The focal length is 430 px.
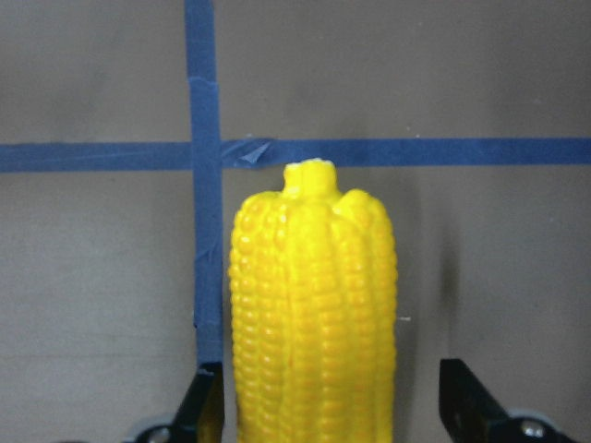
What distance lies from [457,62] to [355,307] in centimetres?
9.9

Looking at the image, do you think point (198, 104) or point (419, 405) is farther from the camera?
point (198, 104)

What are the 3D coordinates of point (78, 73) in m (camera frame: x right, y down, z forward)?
(-0.076, -0.052, 0.150)

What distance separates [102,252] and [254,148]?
2.64 inches

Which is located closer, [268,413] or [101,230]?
[268,413]

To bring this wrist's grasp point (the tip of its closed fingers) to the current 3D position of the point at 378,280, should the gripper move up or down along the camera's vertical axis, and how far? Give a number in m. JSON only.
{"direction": "up", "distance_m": 0.041}

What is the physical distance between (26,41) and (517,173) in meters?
0.183

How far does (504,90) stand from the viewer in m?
0.158

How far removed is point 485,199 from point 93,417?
170 millimetres

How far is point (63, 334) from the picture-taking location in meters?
0.159

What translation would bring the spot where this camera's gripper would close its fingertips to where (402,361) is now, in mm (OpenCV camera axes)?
(29, -4, 6)

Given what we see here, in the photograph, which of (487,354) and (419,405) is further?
(487,354)

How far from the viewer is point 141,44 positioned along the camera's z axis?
0.492 ft

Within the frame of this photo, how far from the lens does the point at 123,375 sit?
0.530ft

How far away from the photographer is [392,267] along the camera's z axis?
5.03 inches

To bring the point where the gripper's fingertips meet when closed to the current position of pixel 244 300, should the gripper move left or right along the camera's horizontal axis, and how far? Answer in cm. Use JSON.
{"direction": "left", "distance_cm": 2.8}

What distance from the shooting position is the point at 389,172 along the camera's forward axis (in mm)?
159

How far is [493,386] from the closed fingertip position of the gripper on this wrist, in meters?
0.067

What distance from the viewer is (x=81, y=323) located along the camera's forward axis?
15.9cm

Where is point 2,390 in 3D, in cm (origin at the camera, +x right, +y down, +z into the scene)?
(-11.0, 6.3, 16.0)

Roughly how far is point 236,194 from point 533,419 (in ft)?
0.368

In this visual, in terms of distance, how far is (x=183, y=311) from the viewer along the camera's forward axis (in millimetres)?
160

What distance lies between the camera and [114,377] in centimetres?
16.1

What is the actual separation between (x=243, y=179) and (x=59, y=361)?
9.7cm

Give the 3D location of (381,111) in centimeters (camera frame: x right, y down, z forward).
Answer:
(3.1, -4.1, 15.7)
